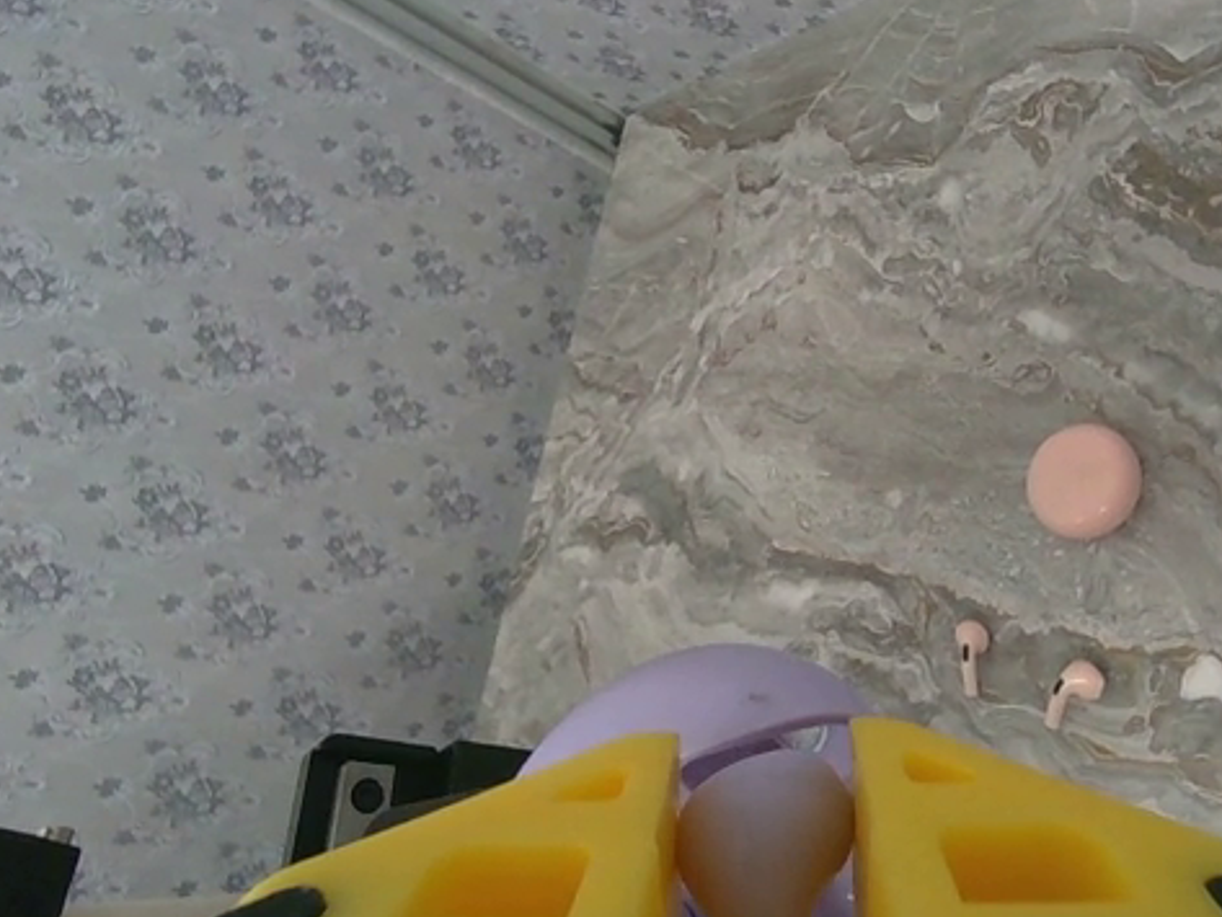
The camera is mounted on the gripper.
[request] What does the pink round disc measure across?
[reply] Just about 5 centimeters.
